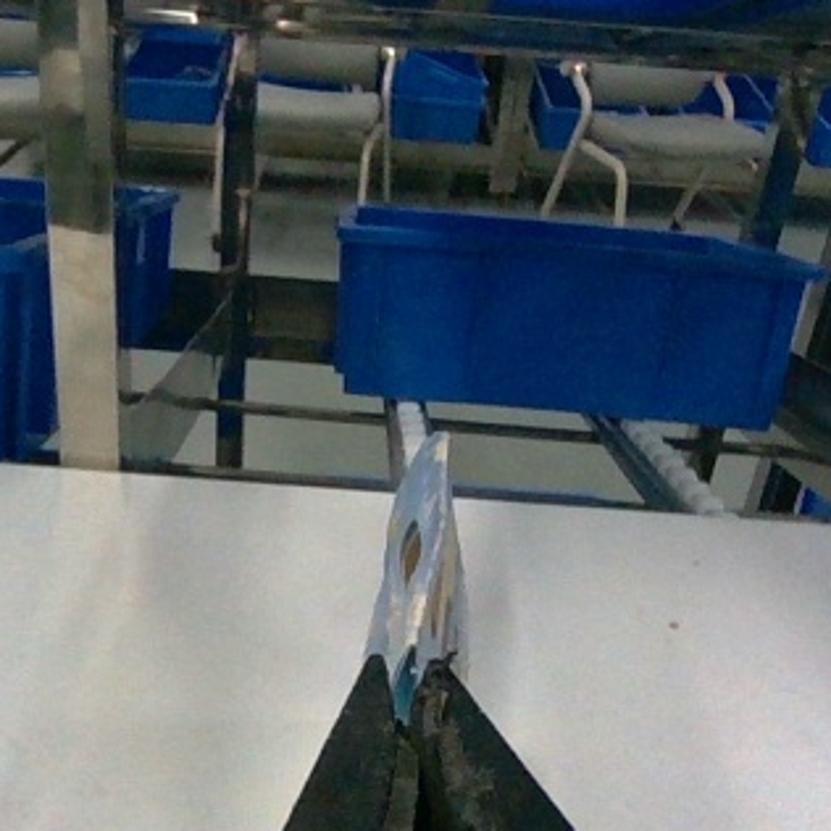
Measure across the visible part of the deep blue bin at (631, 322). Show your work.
Actual size ≈ 44.8 cm
Edges: (339, 298), (790, 336)
Apparent size = sqrt((790 - 339)^2 + (336 - 298)^2) = 453 px
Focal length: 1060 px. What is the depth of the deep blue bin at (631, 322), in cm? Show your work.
Depth = focal length * actual size / apparent size = 1060 * 44.8 / 453 = 104.8 cm
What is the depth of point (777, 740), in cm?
49.0
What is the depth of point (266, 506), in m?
0.639
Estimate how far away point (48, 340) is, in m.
0.775
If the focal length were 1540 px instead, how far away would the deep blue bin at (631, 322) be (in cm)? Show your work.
Depth = focal length * actual size / apparent size = 1540 * 44.8 / 453 = 152.3 cm
